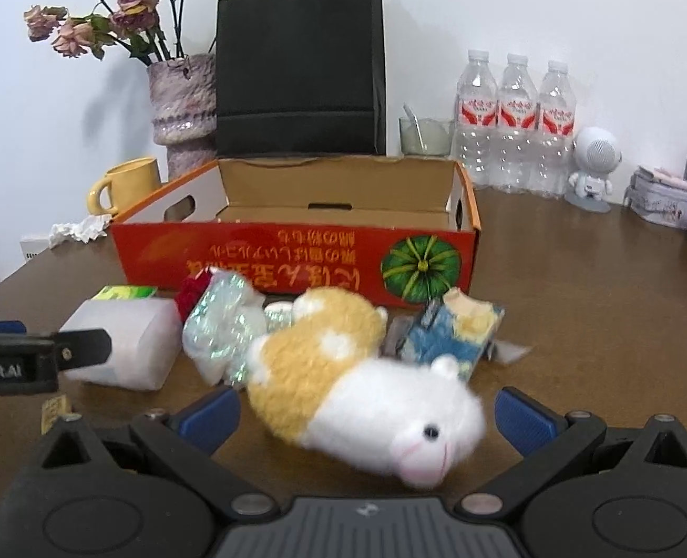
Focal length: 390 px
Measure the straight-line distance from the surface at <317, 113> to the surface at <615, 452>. 542 millimetres
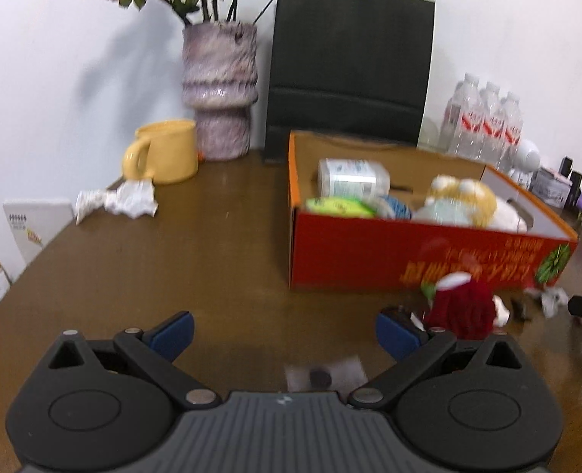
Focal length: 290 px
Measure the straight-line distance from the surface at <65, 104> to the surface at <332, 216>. 731 millimetres
